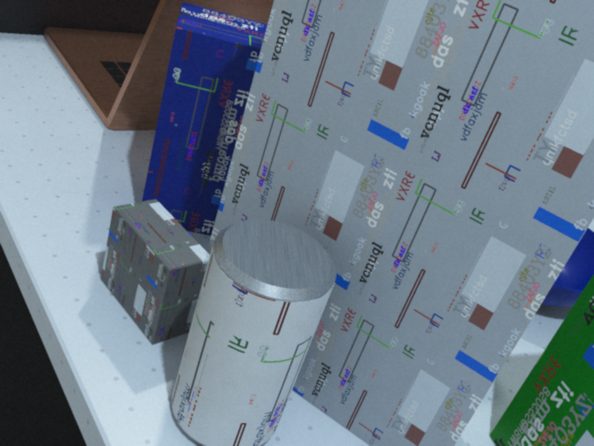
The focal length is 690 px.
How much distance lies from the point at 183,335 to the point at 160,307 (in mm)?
40

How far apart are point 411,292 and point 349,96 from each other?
0.11m

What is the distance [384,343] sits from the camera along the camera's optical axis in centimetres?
39.5

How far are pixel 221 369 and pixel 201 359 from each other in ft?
0.04

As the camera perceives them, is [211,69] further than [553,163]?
Yes

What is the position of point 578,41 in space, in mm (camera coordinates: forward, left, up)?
(290, -119, 77)

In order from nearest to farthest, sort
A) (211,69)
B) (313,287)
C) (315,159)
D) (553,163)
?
1. (553,163)
2. (313,287)
3. (315,159)
4. (211,69)

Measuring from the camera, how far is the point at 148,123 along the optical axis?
678mm

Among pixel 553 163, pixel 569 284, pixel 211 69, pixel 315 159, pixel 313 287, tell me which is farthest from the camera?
pixel 569 284

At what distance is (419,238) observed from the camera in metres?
0.36

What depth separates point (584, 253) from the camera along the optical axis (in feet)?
2.20

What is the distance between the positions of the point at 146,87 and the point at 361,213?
12.83 inches

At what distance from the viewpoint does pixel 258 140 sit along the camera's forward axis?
0.40 m

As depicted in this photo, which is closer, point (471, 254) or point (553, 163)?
point (553, 163)

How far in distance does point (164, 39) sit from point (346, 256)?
0.29 meters

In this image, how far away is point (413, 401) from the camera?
1.303 feet

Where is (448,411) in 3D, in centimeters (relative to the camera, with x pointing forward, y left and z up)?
(38.7, -8.5, -10.6)

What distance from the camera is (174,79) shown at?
1.604 feet

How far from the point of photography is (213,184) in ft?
1.77

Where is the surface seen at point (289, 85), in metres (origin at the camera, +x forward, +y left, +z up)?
(0.373, 0.004, 0.074)

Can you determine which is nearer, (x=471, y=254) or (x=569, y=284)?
(x=471, y=254)

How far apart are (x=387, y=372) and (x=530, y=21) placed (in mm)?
208

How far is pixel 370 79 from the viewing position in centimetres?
34.7
